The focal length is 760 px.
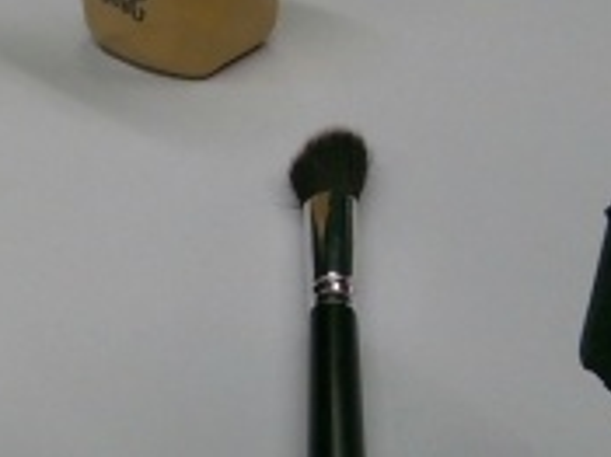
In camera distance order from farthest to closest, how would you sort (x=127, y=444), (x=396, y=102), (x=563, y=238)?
1. (x=396, y=102)
2. (x=563, y=238)
3. (x=127, y=444)

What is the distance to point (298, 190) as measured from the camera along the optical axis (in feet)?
0.788

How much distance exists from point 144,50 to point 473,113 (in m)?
0.127

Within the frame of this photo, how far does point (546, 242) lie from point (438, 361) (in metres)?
0.059

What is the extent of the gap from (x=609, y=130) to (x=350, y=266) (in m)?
0.127

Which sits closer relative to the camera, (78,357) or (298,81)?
(78,357)

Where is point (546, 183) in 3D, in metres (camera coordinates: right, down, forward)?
(0.074, -0.015, 0.260)

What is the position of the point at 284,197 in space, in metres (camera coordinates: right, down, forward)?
(-0.007, -0.010, 0.248)

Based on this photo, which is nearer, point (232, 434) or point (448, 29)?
point (232, 434)

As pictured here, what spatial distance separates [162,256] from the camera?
0.728 ft

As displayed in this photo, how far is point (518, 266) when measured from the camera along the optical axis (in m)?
0.228

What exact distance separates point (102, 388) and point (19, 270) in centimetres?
5.3

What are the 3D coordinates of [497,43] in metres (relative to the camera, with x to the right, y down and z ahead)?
(0.078, -0.078, 0.335)

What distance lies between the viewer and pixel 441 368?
0.649ft

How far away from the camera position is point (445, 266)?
226 mm

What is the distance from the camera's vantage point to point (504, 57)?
1.071ft

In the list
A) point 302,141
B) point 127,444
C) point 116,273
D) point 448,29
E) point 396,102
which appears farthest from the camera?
point 448,29

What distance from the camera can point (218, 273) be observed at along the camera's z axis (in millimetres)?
218

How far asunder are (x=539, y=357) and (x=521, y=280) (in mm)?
27

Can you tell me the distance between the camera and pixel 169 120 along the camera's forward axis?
281 millimetres

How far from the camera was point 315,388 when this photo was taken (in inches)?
6.98

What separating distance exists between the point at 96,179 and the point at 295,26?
0.445 ft

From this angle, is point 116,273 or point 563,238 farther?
point 563,238
